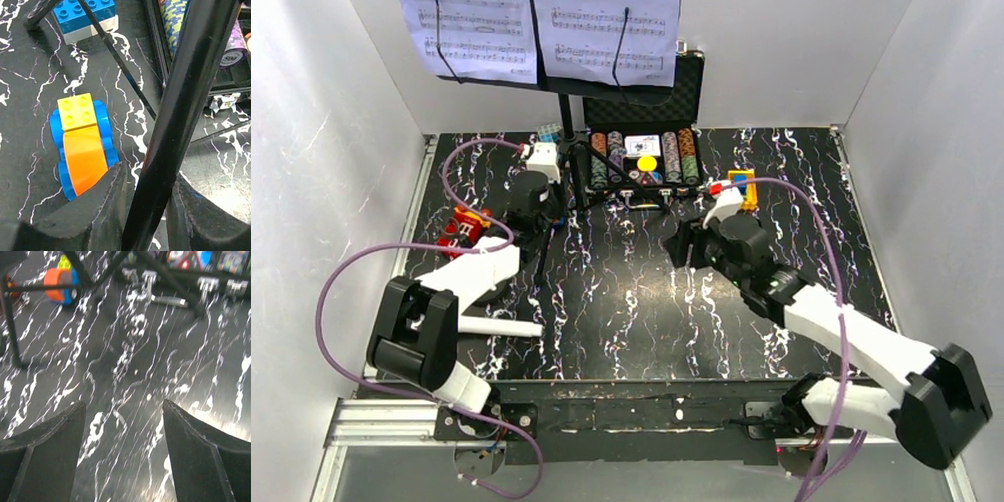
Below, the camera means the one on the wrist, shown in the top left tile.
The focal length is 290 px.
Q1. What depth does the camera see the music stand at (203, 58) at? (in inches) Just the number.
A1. 3.4

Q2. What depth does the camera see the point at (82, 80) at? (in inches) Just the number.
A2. 13.2

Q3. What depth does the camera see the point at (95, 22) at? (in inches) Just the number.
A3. 12.6

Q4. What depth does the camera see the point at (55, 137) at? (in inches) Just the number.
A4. 11.2

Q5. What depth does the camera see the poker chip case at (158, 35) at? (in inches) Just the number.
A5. 12.5

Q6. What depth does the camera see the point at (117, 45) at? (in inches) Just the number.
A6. 13.9

